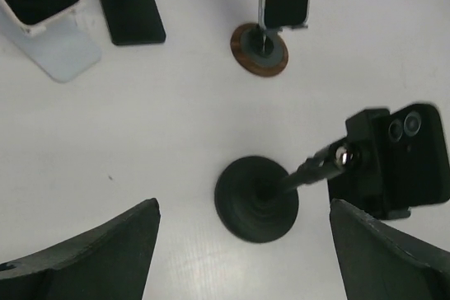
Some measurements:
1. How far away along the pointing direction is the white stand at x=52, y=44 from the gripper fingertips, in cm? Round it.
About 27 cm along the axis.
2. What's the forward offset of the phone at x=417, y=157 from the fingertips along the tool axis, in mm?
Around 72 mm forward.
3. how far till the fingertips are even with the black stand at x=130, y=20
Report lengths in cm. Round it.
That'd be 33 cm.
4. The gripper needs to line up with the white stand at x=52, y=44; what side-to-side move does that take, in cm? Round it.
Best guess: 23 cm left.
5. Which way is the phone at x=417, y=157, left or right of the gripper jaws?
Right!
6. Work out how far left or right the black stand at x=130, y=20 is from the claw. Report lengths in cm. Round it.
Estimate: 15 cm left.
